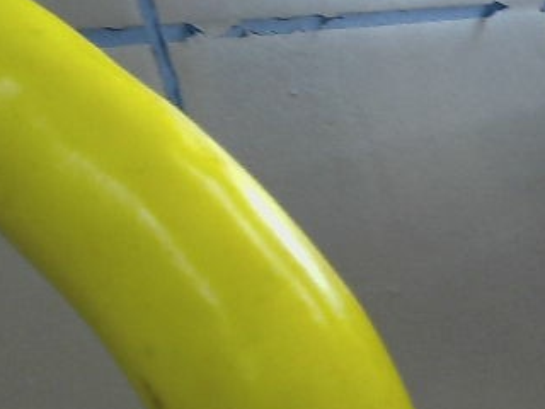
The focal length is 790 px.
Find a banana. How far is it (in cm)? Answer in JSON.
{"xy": [261, 372], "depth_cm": 11.0}
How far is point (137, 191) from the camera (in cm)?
11.8
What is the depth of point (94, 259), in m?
0.117
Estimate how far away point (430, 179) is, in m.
0.505
